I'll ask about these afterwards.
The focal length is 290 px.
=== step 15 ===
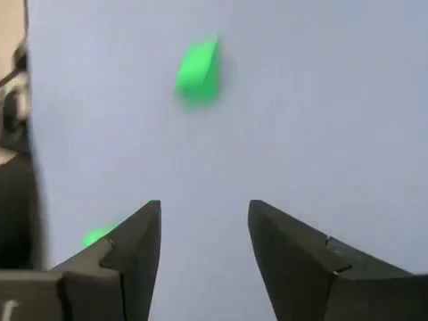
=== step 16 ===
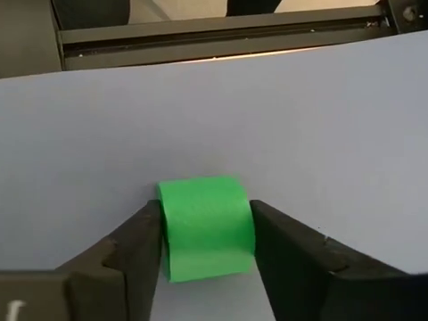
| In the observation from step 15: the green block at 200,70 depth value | 9.7 inches |
